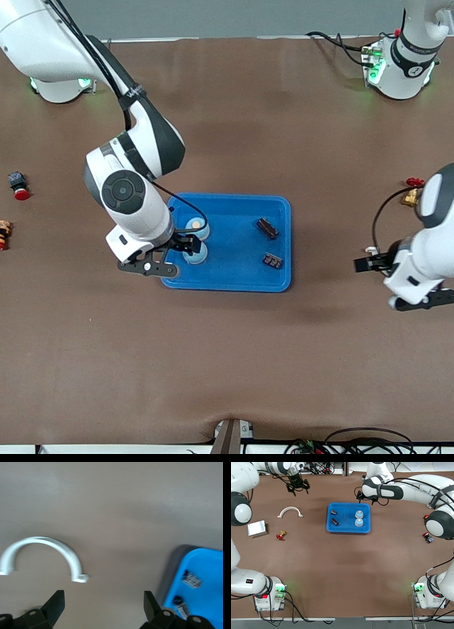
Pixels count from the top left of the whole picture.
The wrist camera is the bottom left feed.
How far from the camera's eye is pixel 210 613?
1.266 ft

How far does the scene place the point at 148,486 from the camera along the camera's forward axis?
26.7cm

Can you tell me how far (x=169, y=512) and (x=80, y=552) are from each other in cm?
21.1

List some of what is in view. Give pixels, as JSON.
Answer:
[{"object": "white half-ring clamp", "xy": [46, 542]}]

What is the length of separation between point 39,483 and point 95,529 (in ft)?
0.449

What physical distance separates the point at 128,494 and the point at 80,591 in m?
0.256

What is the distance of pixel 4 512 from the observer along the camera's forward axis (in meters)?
0.268

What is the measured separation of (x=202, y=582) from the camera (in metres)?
0.350

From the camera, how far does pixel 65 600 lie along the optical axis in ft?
1.137

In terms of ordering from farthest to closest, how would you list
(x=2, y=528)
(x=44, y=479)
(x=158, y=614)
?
1. (x=2, y=528)
2. (x=44, y=479)
3. (x=158, y=614)

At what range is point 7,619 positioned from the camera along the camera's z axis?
0.096 m

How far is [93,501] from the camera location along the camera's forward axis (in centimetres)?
27.1

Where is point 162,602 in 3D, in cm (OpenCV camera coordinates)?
(13.5, 15.2, 36.7)

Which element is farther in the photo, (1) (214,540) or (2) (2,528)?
(1) (214,540)

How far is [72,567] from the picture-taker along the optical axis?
0.296 metres

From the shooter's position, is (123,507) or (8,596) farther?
(8,596)

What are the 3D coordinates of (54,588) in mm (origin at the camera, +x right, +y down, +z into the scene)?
(-144, 104, 334)

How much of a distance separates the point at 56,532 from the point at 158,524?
22.1cm
